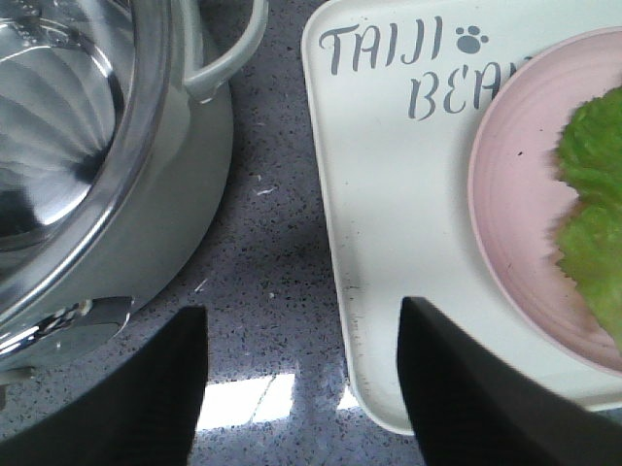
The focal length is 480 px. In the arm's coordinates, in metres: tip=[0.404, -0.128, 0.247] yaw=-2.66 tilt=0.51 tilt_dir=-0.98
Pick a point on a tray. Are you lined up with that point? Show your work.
Tray: at (404, 75)
Where the gripper would land: (310, 299)
Offset right in the image ≈ 0.059 m
Offset up in the image ≈ 0.144 m
Image right, in the arm's axes = (cos(yaw), sin(yaw)) = (cos(-2.66), sin(-2.66)) = (-0.886, -0.463)
Image up, in the arm's axes = (-sin(yaw), cos(yaw)) = (0.463, -0.886)
Move = offset right * image right + offset up * image up = 0.059 * (-0.886, -0.463) + 0.144 * (0.463, -0.886) = (0.014, -0.155) m
Goal = tip + move = (0.404, -0.128) + (0.014, -0.155) = (0.418, -0.283) m
Length of the move = sqrt(0.014^2 + (-0.155)^2) = 0.156 m
Lined up (within 0.02 m)? 0.156 >= 0.02, so no
